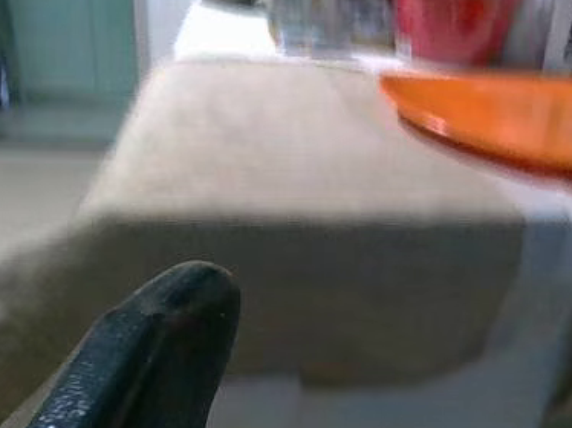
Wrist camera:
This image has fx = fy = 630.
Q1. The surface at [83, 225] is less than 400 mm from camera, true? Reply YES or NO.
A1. YES

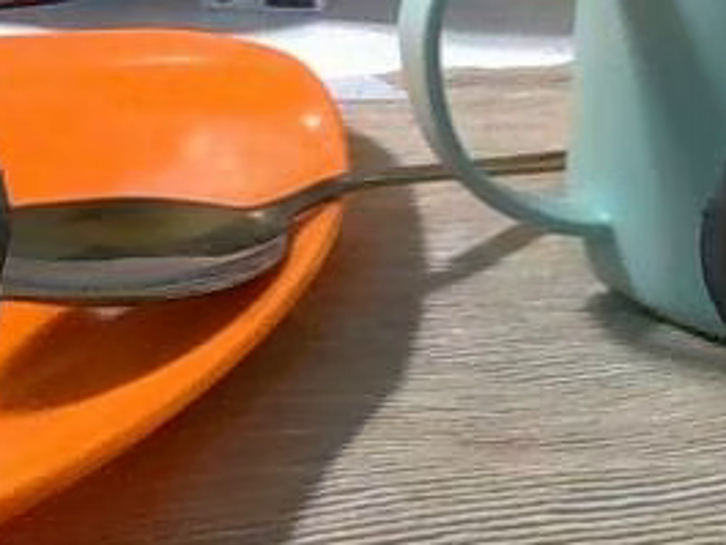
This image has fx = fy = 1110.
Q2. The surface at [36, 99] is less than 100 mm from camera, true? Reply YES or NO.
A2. NO

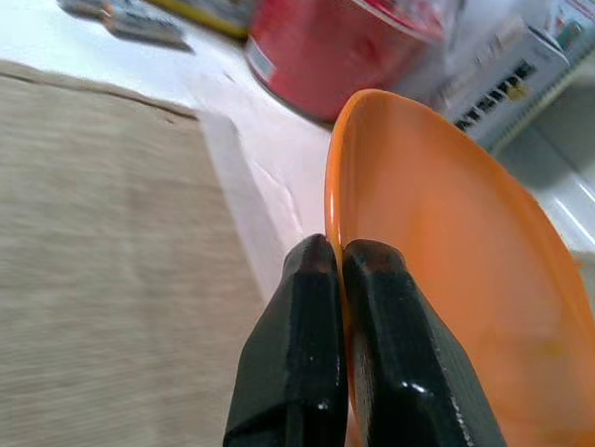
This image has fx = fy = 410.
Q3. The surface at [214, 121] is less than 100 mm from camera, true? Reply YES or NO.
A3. NO

